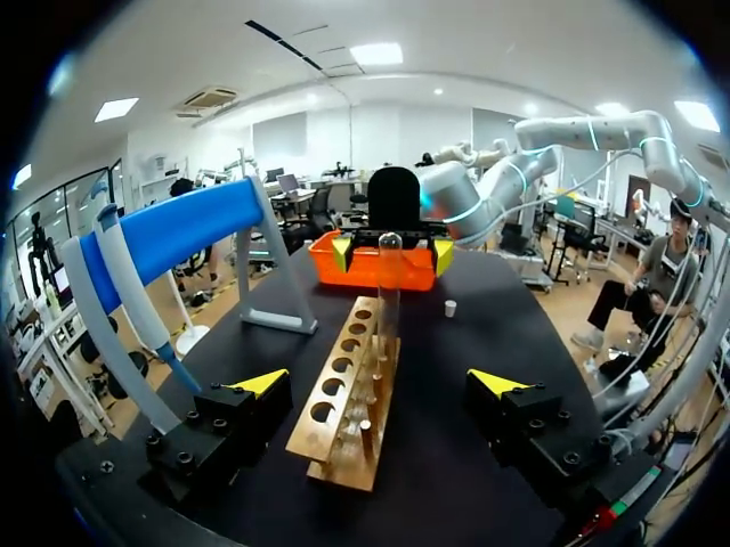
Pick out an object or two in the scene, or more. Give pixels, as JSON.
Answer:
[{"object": "orange tray", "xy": [348, 268]}]

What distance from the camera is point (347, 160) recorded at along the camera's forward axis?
4.753m

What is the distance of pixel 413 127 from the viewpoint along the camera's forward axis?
4193 millimetres

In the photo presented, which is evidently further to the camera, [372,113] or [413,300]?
[372,113]

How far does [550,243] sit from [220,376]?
14.193ft

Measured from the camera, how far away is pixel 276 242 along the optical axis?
1.116 ft

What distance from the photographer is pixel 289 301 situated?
0.501 meters

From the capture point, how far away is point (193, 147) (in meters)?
3.277

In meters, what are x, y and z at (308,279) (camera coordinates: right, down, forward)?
(-0.169, -0.014, 0.588)

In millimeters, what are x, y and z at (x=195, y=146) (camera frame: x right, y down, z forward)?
(-3740, -2881, 3326)

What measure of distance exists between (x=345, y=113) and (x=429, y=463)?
18.587ft

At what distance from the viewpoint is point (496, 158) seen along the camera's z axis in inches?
55.66

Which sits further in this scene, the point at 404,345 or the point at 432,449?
the point at 404,345

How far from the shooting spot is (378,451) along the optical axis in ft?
0.699

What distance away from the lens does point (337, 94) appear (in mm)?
3347

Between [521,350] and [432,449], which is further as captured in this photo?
[521,350]

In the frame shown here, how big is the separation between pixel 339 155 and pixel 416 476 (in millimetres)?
5542

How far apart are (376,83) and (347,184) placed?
73.76 inches
